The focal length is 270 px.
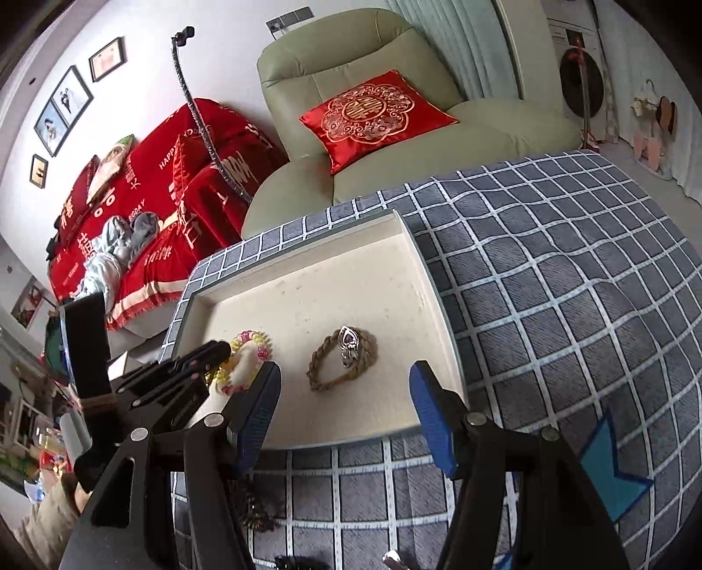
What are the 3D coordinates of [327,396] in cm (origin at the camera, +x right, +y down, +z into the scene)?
(-1.2, 7.7, 20.4)

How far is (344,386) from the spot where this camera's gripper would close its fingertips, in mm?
82

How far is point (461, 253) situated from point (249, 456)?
0.241 meters

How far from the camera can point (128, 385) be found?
161 millimetres

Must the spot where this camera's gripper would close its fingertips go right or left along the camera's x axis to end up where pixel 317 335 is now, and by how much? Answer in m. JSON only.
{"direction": "left", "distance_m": 0.025}

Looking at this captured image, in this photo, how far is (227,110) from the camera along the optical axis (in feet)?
3.619

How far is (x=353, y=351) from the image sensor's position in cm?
21.3

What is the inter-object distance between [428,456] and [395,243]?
209 millimetres

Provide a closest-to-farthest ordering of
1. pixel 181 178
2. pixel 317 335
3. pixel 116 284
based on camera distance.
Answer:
pixel 317 335, pixel 181 178, pixel 116 284

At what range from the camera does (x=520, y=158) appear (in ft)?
0.957

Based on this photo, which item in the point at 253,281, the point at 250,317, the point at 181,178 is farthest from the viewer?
the point at 181,178

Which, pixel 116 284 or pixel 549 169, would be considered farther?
pixel 116 284

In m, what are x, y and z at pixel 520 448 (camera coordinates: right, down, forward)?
(0.055, 0.047, 0.061)

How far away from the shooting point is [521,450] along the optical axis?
6.0 centimetres

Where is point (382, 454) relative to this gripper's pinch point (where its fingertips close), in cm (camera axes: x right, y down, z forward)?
(2.6, 7.1, 3.4)

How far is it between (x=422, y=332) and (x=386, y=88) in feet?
2.902

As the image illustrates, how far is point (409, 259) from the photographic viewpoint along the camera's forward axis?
26.0cm

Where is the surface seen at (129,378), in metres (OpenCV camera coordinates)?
(-0.191, 0.071, 0.177)

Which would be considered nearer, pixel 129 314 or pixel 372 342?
pixel 372 342

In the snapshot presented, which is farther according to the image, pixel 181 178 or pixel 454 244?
pixel 181 178

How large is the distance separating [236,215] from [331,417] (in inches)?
29.73

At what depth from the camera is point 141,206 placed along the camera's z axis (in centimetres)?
121.6

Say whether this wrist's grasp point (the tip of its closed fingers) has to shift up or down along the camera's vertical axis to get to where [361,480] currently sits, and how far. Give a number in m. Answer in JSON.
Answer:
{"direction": "down", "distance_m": 0.089}

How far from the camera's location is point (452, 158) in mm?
518

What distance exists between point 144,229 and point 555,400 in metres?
1.675

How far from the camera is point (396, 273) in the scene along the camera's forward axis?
256mm

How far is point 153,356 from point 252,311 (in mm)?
1528
